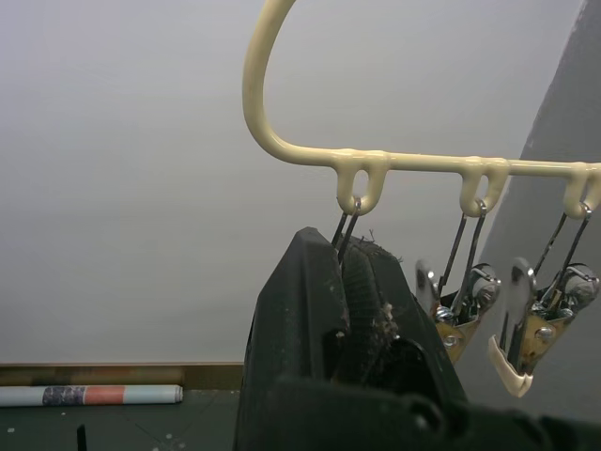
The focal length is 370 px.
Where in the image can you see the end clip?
[344, 229]

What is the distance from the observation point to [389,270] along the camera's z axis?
0.261 ft

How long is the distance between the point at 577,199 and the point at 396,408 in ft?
0.593

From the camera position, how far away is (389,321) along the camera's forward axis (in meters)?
0.066

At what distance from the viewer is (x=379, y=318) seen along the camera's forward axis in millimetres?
68

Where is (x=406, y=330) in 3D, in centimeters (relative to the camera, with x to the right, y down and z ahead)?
(1.9, 1.9, 6.6)

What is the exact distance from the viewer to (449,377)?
65mm

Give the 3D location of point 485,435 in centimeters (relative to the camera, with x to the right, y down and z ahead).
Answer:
(2.5, 2.8, 4.9)

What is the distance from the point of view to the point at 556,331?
0.189 m

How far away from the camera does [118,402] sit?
0.954m

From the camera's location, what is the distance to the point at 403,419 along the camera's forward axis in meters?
0.051

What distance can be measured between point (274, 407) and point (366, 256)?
40 mm

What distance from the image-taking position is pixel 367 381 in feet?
0.217

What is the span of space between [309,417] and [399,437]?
1.3 cm
